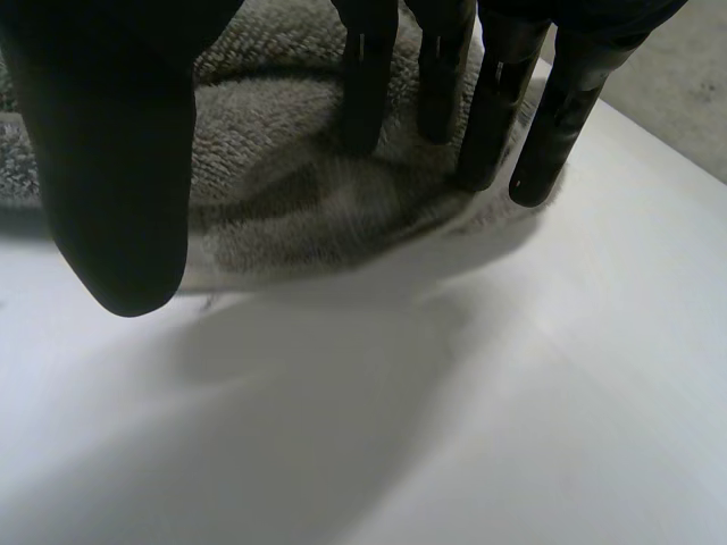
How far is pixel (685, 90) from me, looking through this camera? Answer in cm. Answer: About 57.2 centimetres
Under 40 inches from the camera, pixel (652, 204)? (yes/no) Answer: Yes
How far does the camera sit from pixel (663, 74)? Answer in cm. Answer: About 58.2 centimetres
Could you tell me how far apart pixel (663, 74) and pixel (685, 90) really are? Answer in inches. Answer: About 1.3 inches
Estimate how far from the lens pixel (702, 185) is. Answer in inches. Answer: About 20.7 inches
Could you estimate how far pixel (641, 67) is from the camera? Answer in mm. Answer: About 596 millimetres
